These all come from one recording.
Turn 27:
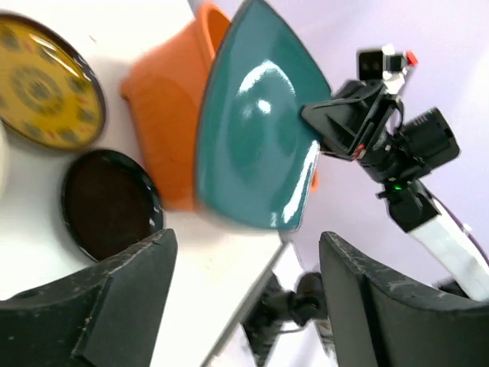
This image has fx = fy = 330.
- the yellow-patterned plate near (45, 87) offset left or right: left by 23.2 centimeters
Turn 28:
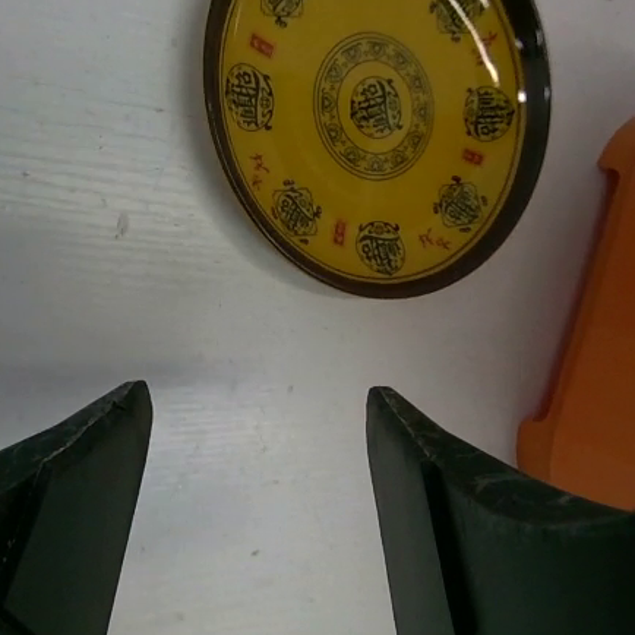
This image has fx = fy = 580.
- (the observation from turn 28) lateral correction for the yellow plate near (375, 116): right
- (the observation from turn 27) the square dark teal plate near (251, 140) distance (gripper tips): 14.6 centimeters
